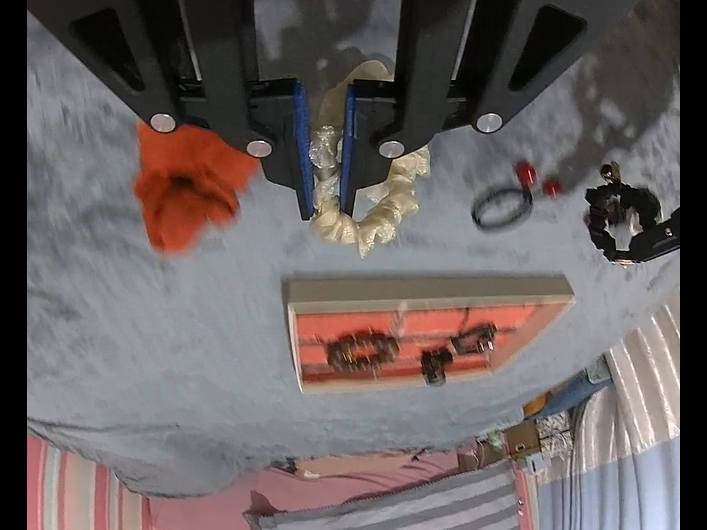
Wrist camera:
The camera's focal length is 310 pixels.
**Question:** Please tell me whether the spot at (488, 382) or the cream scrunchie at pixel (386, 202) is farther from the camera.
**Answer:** The spot at (488, 382)

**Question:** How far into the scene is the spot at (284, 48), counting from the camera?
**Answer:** 13.7 cm

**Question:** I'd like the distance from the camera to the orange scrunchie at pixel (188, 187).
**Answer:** 15.2 cm

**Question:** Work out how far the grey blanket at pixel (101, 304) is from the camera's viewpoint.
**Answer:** 24.9 cm

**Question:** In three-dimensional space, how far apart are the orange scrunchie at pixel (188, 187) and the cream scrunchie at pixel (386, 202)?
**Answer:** 10.7 cm

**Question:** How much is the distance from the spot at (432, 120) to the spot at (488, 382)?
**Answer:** 72.5 cm

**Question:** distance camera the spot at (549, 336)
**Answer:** 48.7 cm

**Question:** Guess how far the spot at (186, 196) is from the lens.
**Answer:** 14.9 cm

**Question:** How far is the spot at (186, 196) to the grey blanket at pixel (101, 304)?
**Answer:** 21.3 cm

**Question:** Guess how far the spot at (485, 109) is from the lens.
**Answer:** 6.2 cm

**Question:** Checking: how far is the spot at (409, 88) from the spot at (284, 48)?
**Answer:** 12.3 cm

